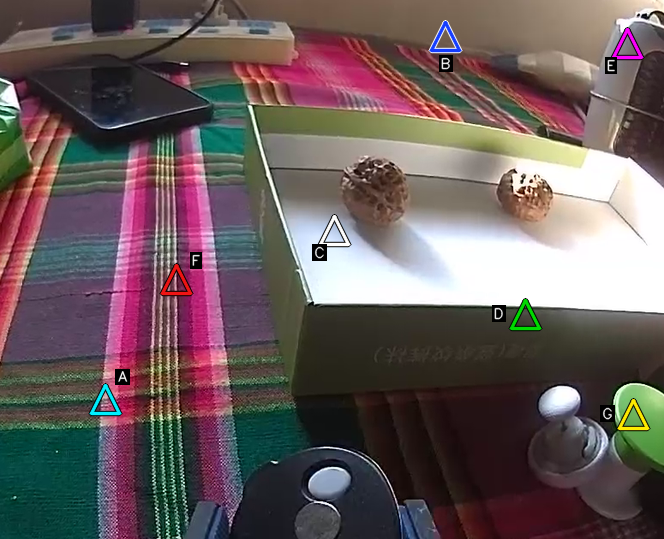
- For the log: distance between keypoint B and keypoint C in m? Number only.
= 0.494
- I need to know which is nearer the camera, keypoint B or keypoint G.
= keypoint G
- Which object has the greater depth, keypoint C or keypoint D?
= keypoint C
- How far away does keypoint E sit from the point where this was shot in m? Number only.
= 0.318
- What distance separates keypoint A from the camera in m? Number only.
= 0.142
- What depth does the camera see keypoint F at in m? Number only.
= 0.187
